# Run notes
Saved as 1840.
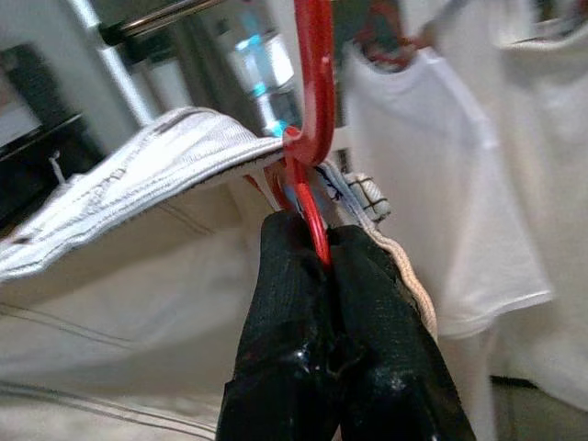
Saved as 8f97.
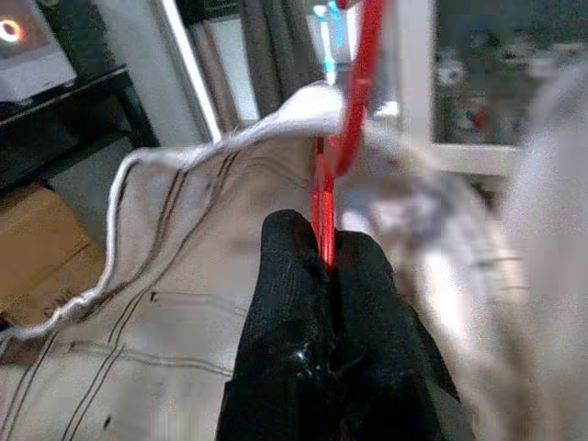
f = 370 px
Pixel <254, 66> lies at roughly 110.2 cm from the camera.
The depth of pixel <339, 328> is 6.3 cm.
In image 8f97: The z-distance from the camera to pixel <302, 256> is 7.3 cm.
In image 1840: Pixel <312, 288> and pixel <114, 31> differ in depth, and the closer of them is pixel <312, 288>.
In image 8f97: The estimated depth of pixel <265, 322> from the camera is 6.1 cm.
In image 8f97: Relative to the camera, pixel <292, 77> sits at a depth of 107.2 cm.
